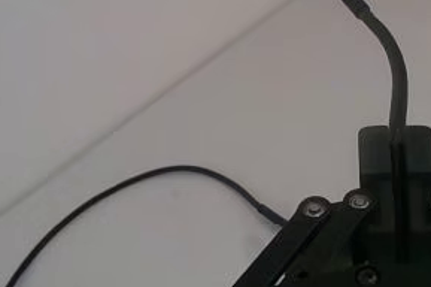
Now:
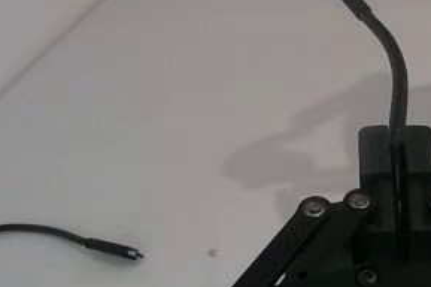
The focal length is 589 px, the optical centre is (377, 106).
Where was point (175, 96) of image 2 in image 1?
[362, 90]
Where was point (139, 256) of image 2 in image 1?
hidden
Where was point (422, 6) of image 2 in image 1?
out of view
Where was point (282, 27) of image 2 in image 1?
out of view
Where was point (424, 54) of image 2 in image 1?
out of view
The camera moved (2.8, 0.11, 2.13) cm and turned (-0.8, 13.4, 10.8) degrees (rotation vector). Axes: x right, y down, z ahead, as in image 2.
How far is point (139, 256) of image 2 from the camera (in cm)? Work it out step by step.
Match in image 1: hidden, so can't triangulate
Depth ≈ 33.5 cm
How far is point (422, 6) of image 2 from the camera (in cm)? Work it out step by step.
Match in image 1: out of view, so can't triangulate
Depth ≈ 45.5 cm
